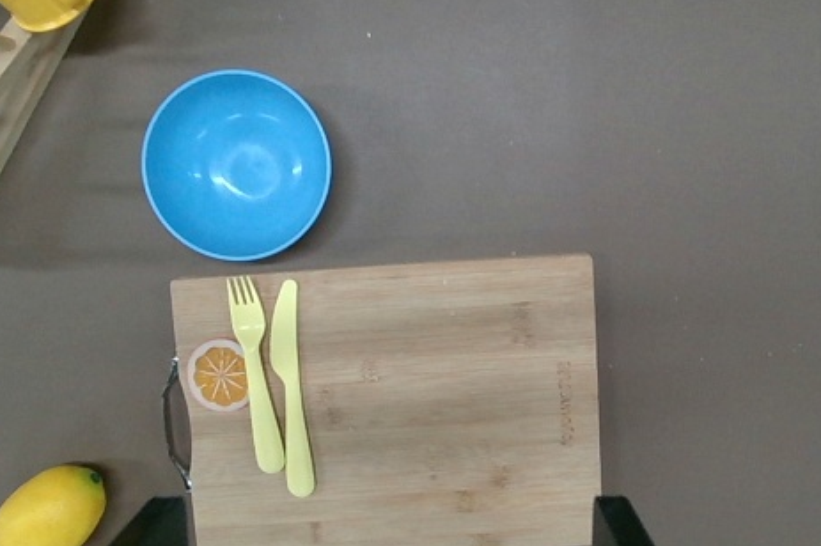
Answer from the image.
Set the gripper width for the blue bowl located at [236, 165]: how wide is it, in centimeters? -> 13.6 centimeters
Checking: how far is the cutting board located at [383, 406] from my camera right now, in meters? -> 0.542 meters
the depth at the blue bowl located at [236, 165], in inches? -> 20.7 inches
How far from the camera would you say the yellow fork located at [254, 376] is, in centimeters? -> 53.4 centimeters
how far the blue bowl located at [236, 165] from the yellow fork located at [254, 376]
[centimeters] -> 16.4 centimeters
